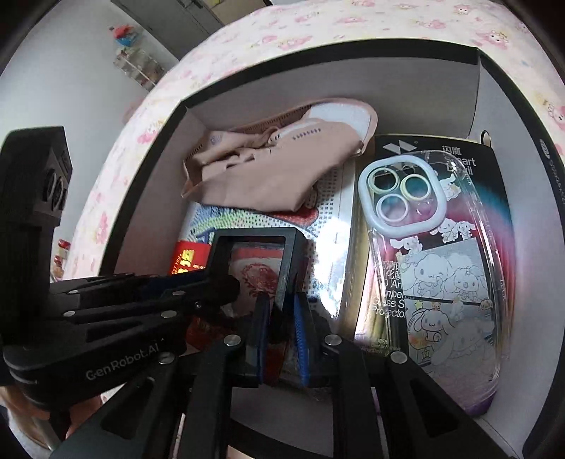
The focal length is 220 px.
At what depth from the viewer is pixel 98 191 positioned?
1.820ft

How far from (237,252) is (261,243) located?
21 millimetres

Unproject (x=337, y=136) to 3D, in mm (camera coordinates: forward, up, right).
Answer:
(138, 74, 41)

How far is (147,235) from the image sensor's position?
17.6 cm

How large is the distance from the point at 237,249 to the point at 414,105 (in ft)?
0.604

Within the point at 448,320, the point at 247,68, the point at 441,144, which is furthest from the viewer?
the point at 247,68

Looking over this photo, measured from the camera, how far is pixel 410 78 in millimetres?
105

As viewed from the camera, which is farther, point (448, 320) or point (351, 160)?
point (351, 160)

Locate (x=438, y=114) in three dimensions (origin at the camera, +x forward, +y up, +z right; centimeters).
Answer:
(12.1, 10.5, 13.2)

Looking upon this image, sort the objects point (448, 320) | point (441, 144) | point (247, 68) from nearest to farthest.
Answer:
1. point (448, 320)
2. point (441, 144)
3. point (247, 68)

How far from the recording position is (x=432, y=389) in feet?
0.148

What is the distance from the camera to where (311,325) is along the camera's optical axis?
8.9 cm

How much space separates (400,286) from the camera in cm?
9.7

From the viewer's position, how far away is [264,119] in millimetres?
194

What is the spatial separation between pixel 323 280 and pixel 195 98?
212 mm

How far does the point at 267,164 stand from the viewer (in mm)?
149

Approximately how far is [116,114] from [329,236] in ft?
7.959

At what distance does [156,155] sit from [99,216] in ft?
1.500

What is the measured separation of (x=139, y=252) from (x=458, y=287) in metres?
0.236

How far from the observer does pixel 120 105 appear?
4.661ft

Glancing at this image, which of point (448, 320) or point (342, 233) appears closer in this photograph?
point (448, 320)

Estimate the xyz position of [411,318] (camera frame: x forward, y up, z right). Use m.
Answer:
(0.089, -0.039, 0.065)

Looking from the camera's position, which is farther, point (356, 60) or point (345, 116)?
point (345, 116)
